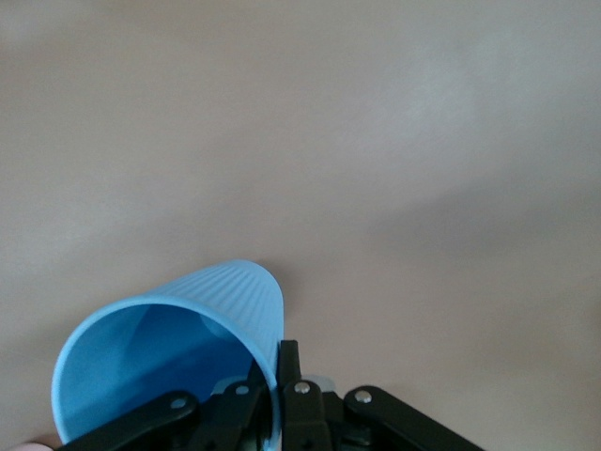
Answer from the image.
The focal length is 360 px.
Say the depth of the spot at 287,50. Measure in centimetres.

42.6

How far off is the held cup at 179,363 from whoever took this picture in centimetres?

20.4

The spot at 79,256 — depth in centimetres?

46.8

Checking: how far is the spot at 213,96 from my camera right now in centimetres?

43.8

